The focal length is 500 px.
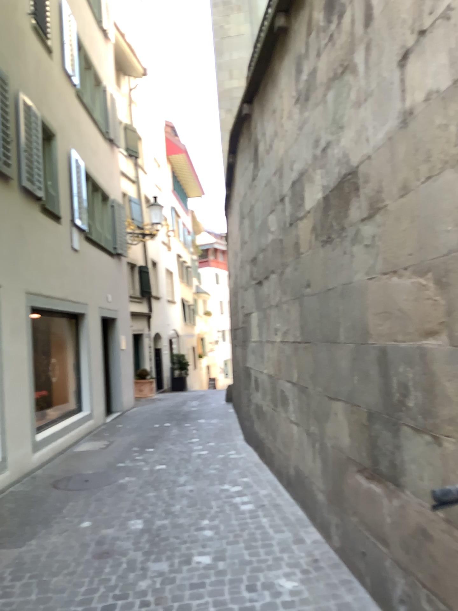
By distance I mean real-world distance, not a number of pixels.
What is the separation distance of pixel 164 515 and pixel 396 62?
3.67 metres

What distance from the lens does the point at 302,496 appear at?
158 inches

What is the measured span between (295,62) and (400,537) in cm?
338

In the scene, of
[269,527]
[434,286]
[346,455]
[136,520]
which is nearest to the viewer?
[434,286]

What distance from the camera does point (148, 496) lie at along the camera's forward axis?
4.73 metres

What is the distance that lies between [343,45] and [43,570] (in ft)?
12.8

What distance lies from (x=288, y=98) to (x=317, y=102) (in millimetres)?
871

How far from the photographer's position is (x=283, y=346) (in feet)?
14.8

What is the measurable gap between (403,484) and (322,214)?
1810 millimetres

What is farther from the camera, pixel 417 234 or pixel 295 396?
pixel 295 396

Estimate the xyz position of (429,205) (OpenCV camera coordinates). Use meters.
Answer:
(0.81, -0.40, 2.04)

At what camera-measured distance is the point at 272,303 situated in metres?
4.91

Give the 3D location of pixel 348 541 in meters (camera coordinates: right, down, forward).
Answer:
(0.71, 1.42, 3.01)

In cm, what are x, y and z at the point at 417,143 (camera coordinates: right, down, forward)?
(79, -68, 213)

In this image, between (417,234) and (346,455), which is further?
(346,455)

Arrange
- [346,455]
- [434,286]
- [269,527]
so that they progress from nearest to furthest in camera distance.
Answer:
[434,286] < [346,455] < [269,527]

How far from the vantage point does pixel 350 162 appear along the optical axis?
2.87 meters

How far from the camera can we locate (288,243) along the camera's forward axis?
426cm

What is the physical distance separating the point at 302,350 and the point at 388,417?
148cm

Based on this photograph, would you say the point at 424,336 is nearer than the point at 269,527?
Yes

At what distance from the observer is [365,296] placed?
2.72 meters

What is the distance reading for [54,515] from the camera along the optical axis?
4457 mm

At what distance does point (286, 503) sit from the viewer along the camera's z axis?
421 centimetres
